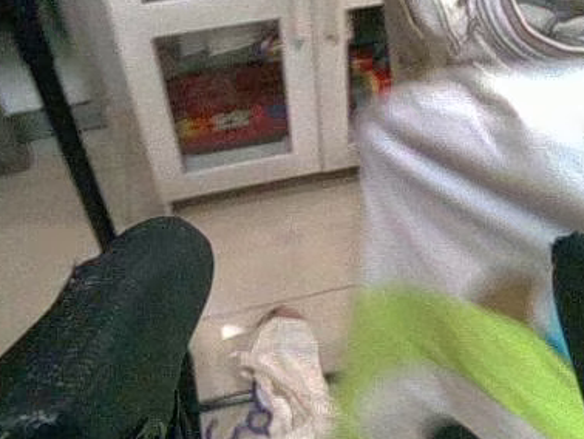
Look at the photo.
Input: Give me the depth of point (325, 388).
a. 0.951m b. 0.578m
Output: a.
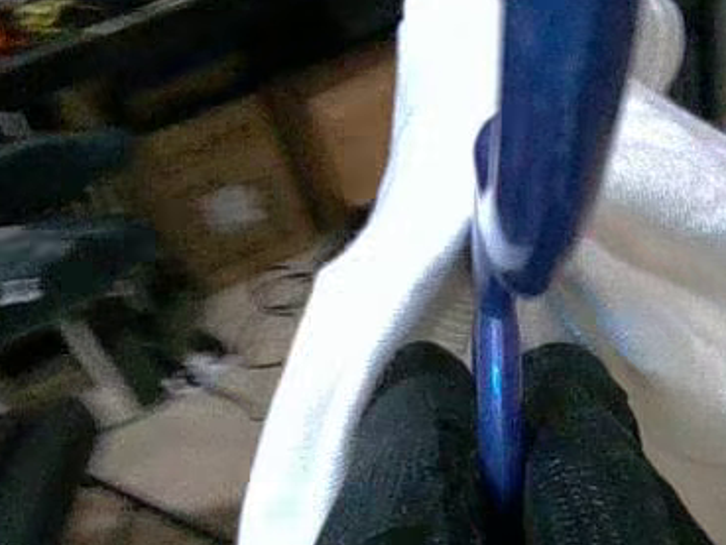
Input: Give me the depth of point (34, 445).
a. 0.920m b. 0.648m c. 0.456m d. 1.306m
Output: a.
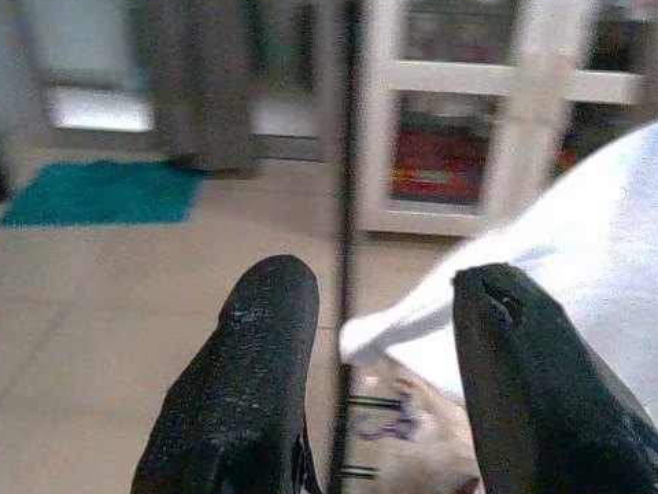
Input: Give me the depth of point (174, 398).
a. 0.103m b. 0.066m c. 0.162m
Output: b.
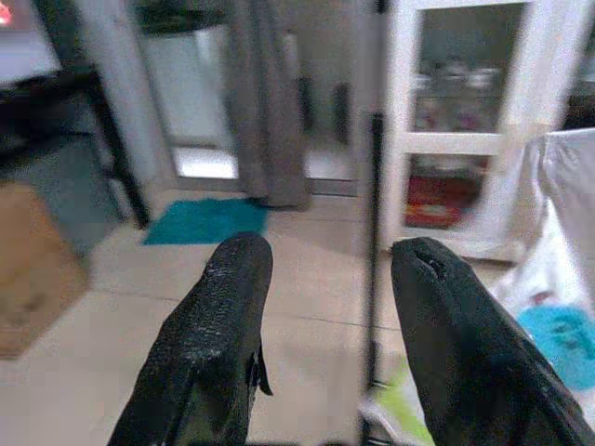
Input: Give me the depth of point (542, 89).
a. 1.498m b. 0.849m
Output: b.
